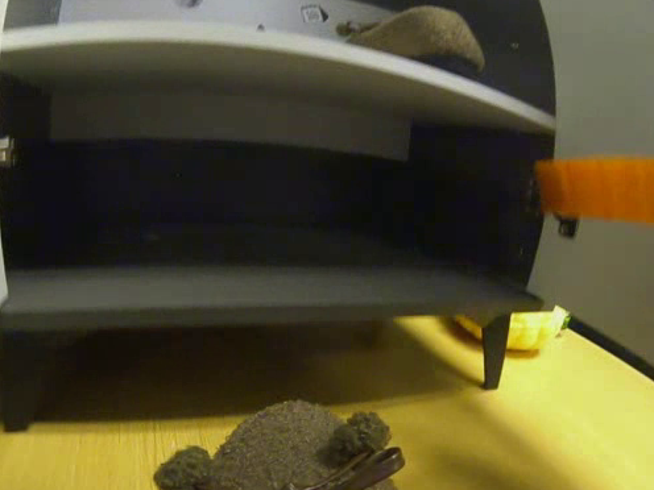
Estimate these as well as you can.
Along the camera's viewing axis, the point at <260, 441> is 0.126 m out.
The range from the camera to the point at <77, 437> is 0.252 m.
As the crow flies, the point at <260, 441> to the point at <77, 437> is 0.232 m.
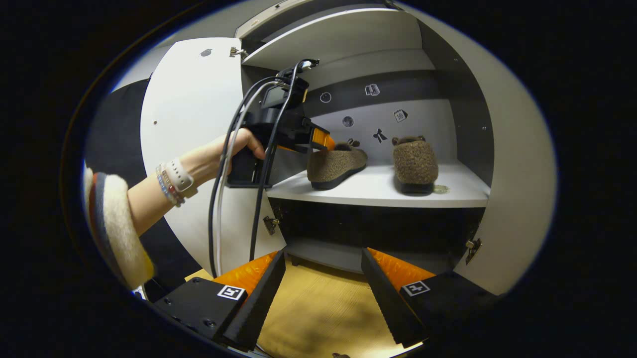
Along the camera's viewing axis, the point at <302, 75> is 0.480 m out.
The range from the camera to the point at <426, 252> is 0.288 m.
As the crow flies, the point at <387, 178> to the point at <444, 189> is 0.132 m.
